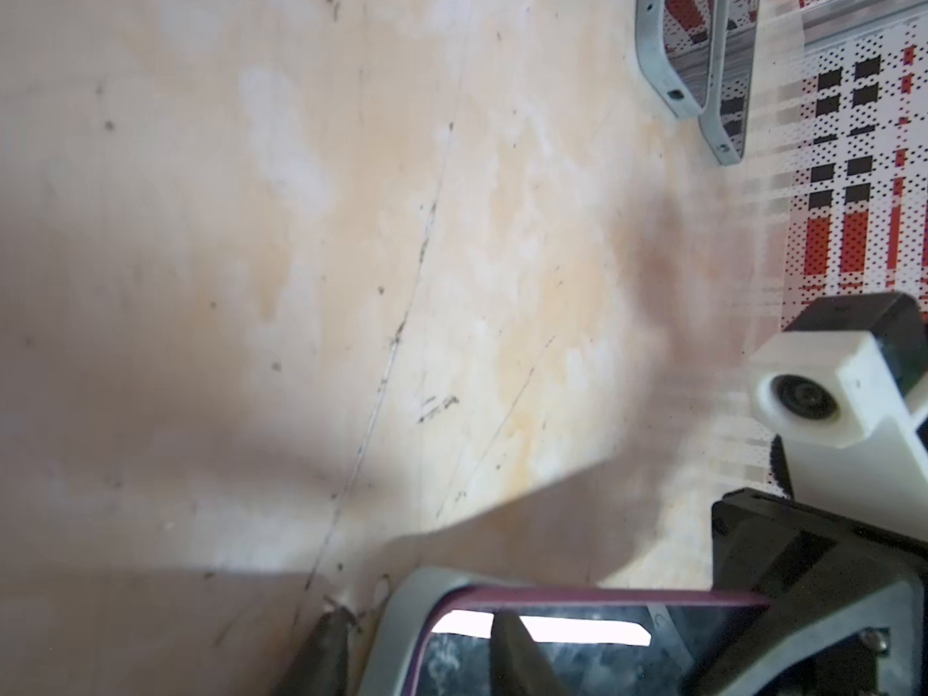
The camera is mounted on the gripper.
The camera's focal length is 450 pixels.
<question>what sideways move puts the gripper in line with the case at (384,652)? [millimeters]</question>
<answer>left 7 millimetres</answer>
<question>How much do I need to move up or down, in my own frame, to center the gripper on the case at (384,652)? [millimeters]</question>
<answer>down 9 millimetres</answer>
